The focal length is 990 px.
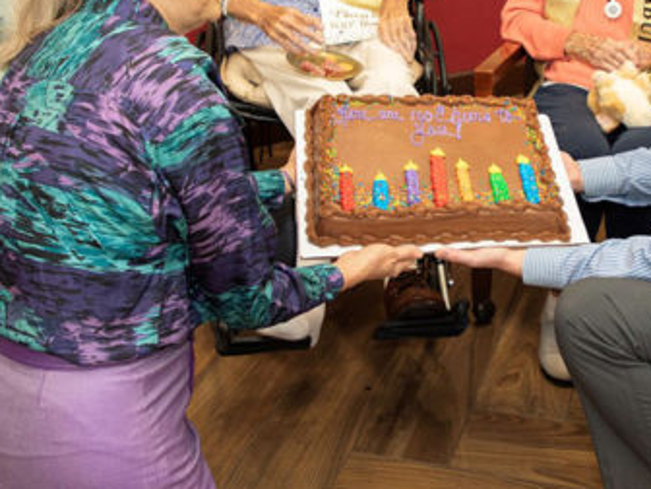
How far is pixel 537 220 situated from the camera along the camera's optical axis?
1725 millimetres

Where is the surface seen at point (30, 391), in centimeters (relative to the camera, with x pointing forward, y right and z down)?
(142, -41, 20)

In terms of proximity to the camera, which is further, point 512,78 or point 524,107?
point 512,78

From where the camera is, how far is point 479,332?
8.37 feet

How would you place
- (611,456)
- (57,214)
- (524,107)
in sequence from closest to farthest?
1. (57,214)
2. (611,456)
3. (524,107)

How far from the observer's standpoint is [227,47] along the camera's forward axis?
2.72 metres

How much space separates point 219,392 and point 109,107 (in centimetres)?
120

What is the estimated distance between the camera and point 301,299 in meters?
1.55

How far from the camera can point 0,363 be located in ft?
4.75

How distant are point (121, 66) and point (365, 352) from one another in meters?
1.35

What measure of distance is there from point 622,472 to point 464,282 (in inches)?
46.3

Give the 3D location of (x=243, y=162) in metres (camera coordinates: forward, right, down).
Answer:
(1.39, -0.11, -0.12)

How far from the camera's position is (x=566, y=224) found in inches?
68.3

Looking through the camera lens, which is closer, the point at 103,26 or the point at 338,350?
the point at 103,26

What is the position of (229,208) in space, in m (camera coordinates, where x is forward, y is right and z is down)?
(1.38, -0.13, -0.05)

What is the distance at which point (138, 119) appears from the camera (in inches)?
51.3

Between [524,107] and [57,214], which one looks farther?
[524,107]

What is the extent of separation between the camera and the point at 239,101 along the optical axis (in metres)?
2.68

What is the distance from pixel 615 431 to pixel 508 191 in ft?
1.52

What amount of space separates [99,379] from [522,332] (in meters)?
1.39

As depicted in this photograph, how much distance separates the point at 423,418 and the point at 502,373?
0.86 ft

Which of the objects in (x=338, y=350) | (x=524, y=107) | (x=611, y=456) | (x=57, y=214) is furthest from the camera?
(x=338, y=350)

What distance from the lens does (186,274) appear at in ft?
4.84
